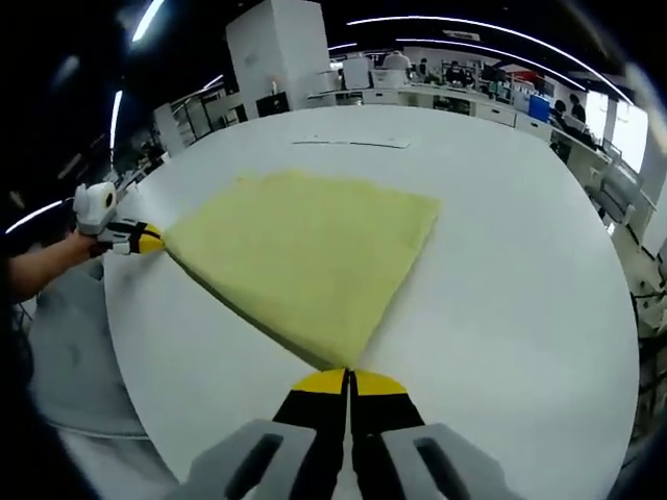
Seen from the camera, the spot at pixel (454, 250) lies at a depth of 19.3 centimetres.
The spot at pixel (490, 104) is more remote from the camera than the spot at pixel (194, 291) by 101.7 centimetres.
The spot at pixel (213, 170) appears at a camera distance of 48.4 centimetres.
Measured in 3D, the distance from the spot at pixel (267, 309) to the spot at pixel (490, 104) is 225.3 centimetres.
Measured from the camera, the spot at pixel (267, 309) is 17.5 centimetres away.
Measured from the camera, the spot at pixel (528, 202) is 23.4 centimetres away.
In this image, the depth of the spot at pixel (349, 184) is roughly 28.8 centimetres.
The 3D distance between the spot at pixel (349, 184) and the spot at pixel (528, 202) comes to 27.6 centimetres.
